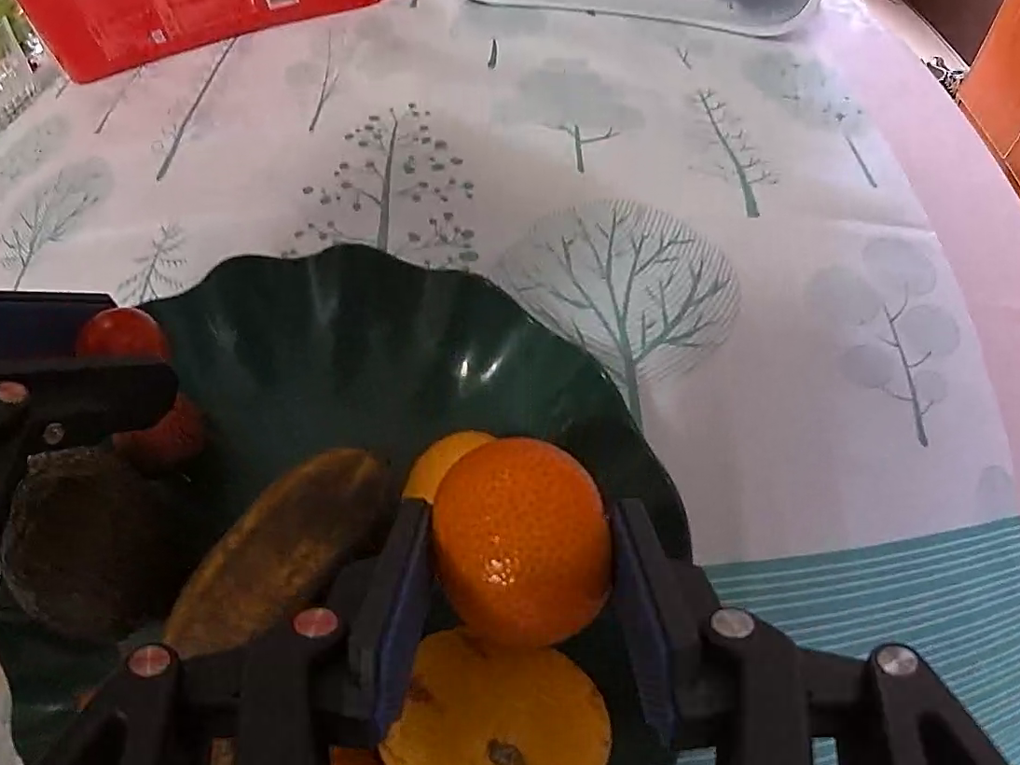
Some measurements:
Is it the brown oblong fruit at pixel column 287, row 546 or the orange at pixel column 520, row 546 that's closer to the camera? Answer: orange
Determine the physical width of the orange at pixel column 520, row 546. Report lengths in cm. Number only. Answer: 3.5
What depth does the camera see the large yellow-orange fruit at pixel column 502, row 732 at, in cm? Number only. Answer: 9.9
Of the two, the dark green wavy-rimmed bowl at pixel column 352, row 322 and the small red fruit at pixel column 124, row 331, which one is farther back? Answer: dark green wavy-rimmed bowl
